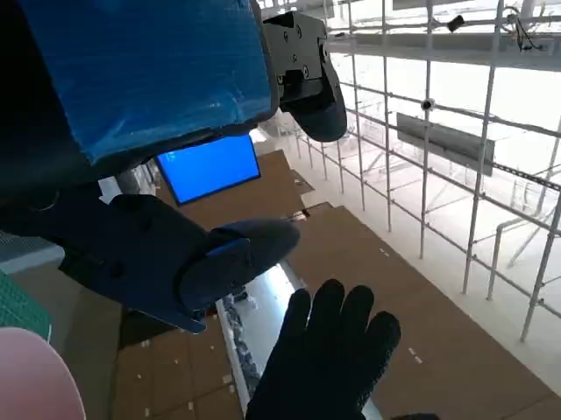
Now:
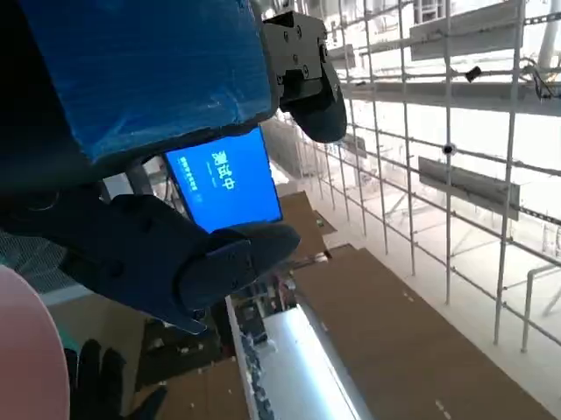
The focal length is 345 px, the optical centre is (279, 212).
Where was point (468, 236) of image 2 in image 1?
[443, 192]
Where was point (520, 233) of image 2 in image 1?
[492, 188]
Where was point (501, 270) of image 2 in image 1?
[473, 225]
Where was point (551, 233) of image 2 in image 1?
[520, 188]
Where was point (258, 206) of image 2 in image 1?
[234, 163]
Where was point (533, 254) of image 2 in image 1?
[503, 208]
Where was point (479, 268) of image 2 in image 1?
[451, 223]
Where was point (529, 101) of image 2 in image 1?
[509, 53]
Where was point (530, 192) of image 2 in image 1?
[504, 147]
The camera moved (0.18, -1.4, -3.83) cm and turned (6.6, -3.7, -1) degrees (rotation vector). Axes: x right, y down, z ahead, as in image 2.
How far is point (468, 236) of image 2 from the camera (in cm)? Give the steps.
In image 1: (443, 192)
Lens distortion: small
Without the rotation = (443, 192) rotated by (-6.6, 3.7, 1) degrees = (471, 235)
Shift in x = 471 - 468 = 3 px, too small to triangulate
Depth ≈ 326.5 cm
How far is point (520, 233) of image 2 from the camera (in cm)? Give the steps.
In image 1: (492, 188)
Lens distortion: small
Without the rotation = (492, 188) rotated by (-6.6, 3.7, 1) degrees = (524, 232)
Shift in x = 524 - 520 = 4 px, too small to triangulate
Depth ≈ 275.8 cm
